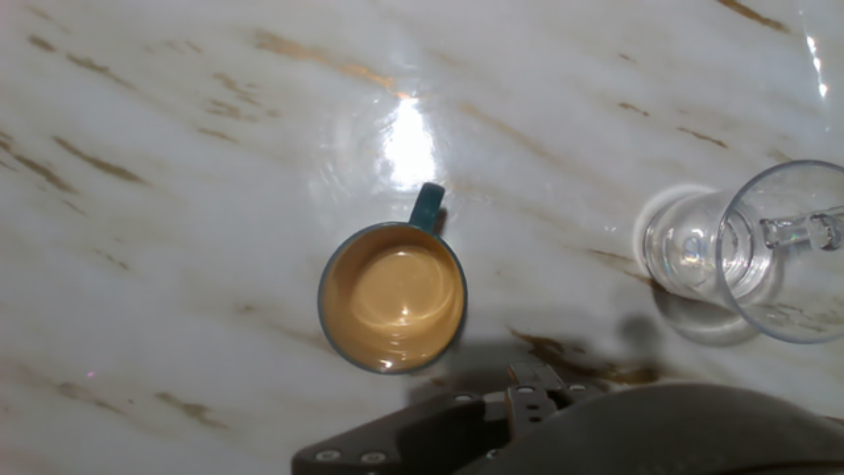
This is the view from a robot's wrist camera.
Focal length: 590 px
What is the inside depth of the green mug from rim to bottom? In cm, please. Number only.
10
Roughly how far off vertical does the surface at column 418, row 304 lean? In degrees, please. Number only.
88
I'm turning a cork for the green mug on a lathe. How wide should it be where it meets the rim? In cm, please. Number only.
8
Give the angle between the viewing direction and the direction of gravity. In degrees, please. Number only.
1
